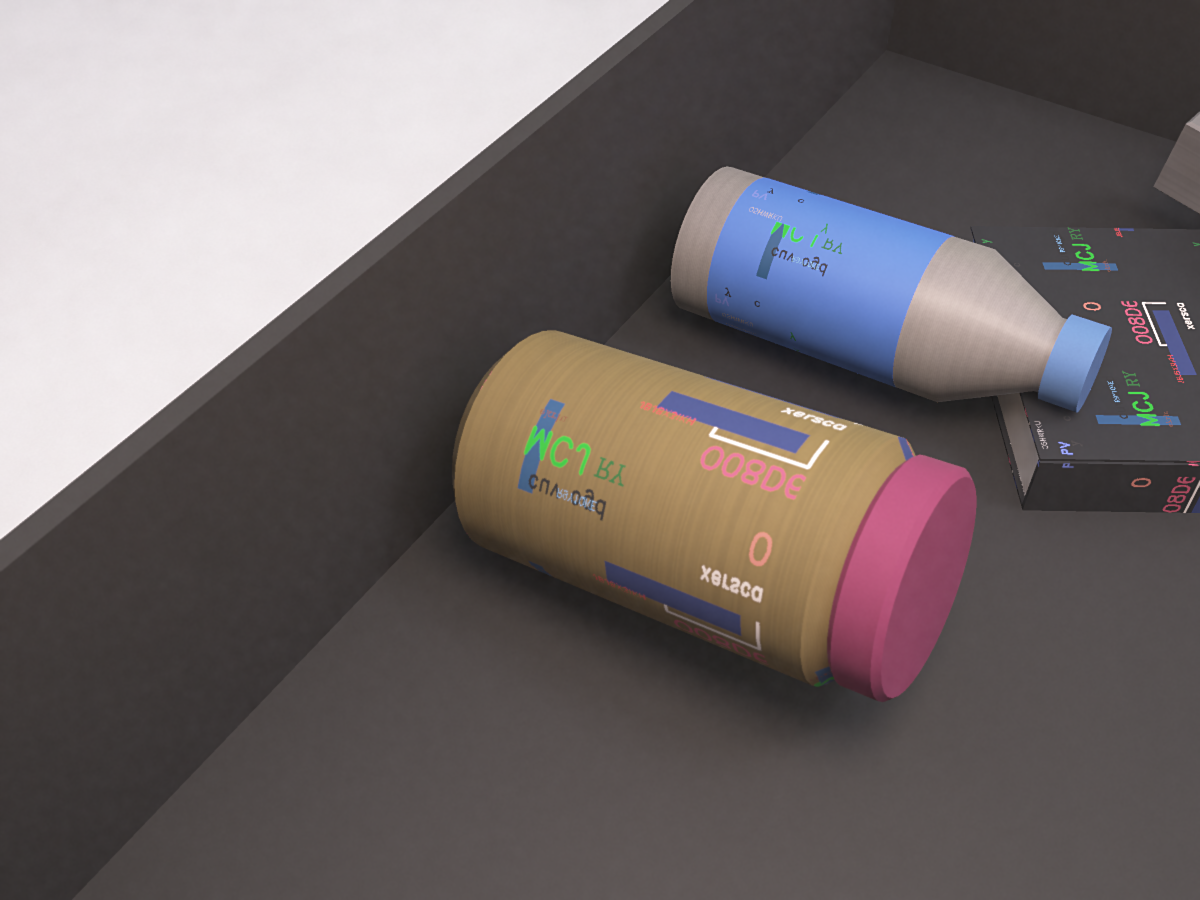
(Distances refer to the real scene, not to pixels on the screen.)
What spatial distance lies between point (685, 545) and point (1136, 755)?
15.3cm

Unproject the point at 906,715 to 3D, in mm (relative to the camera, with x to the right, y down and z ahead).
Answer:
(91, 79, 395)

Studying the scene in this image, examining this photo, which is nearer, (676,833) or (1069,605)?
(676,833)

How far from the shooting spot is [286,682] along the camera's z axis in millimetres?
400

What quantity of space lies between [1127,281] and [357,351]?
298 mm

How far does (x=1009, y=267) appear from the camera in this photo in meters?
0.45

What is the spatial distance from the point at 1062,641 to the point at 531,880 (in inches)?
7.13

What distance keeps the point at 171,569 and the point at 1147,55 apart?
47.9 centimetres

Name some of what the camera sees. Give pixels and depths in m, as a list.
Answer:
- jar (716,510): 0.344 m

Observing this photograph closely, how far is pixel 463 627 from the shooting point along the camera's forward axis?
0.41m

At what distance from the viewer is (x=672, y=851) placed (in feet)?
1.20

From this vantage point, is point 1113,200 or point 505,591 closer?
point 505,591

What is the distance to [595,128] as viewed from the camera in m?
0.43

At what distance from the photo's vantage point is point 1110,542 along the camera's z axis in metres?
0.44

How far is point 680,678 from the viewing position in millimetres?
403

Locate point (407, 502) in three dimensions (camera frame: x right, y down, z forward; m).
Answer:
(-0.061, 0.017, 0.423)

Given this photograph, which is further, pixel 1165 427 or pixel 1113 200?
pixel 1113 200

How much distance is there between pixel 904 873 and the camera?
0.36 meters
